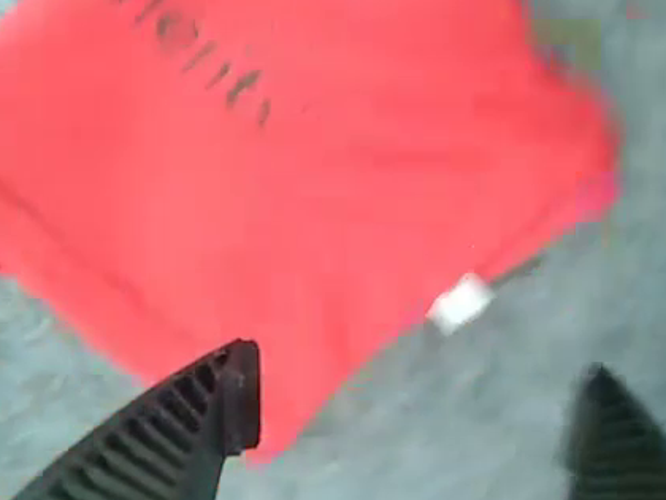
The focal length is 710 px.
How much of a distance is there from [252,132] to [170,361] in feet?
0.27

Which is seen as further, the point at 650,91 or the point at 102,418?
the point at 102,418

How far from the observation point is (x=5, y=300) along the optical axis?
24.7 centimetres

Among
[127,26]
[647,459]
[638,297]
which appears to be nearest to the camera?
[647,459]

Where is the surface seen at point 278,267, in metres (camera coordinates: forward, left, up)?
(0.234, 0.018, -0.006)

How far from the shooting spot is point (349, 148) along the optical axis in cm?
22.3

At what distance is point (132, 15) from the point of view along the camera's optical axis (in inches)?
8.50

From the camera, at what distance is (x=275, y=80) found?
0.22 m

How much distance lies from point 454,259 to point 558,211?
1.35 inches

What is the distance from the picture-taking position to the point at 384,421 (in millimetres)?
256

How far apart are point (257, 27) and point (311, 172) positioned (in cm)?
4.7

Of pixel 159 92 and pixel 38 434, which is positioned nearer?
pixel 159 92

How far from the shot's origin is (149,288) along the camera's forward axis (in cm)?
23.4

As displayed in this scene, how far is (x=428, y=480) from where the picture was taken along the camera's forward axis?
0.859 ft

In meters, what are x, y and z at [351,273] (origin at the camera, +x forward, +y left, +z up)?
(0.232, -0.006, -0.008)

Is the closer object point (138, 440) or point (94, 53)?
point (138, 440)

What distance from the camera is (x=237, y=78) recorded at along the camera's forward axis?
0.726 feet

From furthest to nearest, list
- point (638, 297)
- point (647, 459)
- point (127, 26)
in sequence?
1. point (638, 297)
2. point (127, 26)
3. point (647, 459)

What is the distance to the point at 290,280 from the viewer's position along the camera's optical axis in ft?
0.77

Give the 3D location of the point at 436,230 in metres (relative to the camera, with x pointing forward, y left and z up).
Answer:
(0.224, -0.032, 0.006)

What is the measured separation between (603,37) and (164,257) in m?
0.15

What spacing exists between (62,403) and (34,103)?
108 mm

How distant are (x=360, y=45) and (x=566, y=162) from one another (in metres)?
0.07
